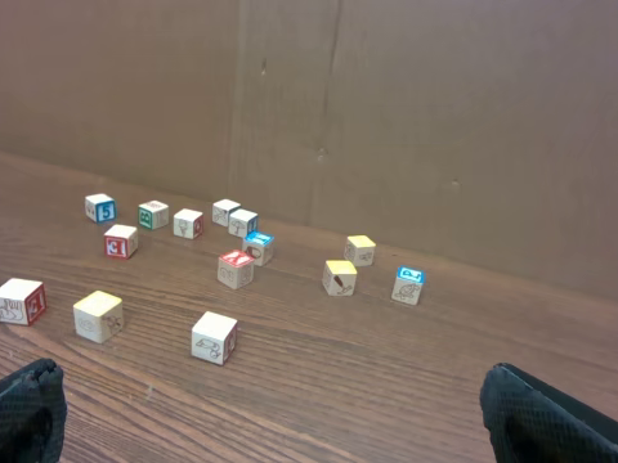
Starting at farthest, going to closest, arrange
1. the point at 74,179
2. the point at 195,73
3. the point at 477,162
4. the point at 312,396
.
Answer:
the point at 74,179
the point at 195,73
the point at 477,162
the point at 312,396

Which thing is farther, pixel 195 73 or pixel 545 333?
pixel 195 73

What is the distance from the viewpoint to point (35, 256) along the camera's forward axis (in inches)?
18.53

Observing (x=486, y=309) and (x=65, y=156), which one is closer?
(x=486, y=309)

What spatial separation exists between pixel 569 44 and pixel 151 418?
1.886ft

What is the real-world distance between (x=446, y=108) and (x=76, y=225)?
518 millimetres

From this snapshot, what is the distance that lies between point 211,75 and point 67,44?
0.303 m

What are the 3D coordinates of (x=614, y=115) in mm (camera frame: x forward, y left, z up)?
(503, -354, 136)

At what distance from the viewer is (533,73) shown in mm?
511

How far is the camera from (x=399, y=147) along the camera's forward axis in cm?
58.2

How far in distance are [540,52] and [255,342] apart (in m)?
0.462

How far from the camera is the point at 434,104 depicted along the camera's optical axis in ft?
1.808

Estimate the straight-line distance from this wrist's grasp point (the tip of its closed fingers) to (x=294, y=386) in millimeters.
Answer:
271

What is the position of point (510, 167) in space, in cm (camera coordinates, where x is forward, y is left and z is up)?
(55.5, -25.9, 8.3)

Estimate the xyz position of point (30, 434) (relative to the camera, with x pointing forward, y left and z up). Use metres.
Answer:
(0.079, 0.056, -0.040)

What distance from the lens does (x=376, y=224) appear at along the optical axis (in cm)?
63.1

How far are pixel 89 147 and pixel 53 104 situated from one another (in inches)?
4.32

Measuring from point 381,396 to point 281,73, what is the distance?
446 millimetres

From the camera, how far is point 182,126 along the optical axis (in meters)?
0.672

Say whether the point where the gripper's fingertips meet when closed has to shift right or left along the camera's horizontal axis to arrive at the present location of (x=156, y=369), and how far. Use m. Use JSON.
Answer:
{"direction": "left", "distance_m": 0.122}

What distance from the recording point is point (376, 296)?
497mm

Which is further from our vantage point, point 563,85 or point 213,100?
point 213,100

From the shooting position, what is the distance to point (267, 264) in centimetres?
53.2

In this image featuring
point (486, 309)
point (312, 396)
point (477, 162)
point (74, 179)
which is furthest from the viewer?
point (74, 179)

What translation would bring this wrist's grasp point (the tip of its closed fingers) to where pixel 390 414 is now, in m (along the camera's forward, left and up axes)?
(0.241, -0.070, -0.111)

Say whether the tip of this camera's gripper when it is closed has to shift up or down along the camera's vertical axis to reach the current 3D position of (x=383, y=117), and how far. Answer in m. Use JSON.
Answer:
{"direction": "up", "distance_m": 0.189}

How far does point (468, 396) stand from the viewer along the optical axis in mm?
367
